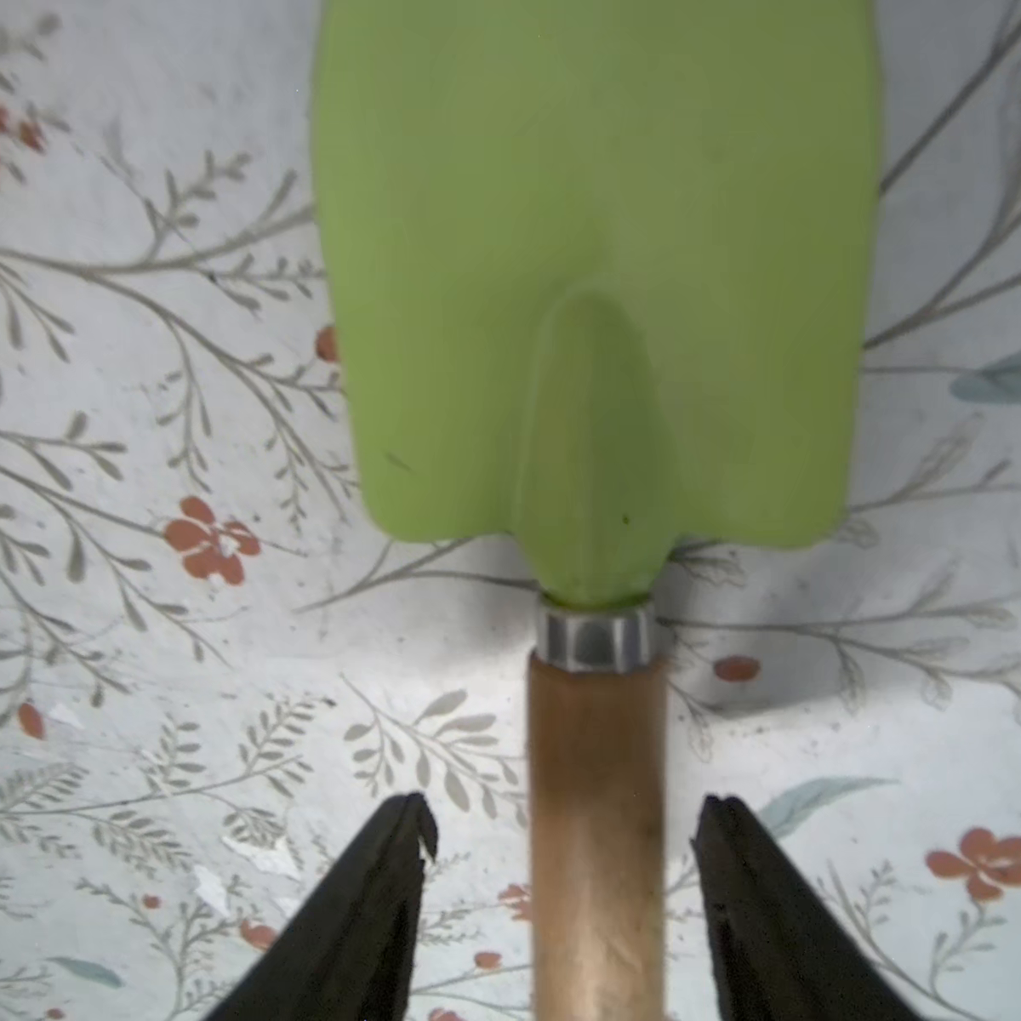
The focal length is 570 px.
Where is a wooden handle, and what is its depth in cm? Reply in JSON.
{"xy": [618, 831], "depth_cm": 8.8}
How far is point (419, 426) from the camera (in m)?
0.086
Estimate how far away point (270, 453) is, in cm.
10.5
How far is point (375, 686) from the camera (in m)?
0.122
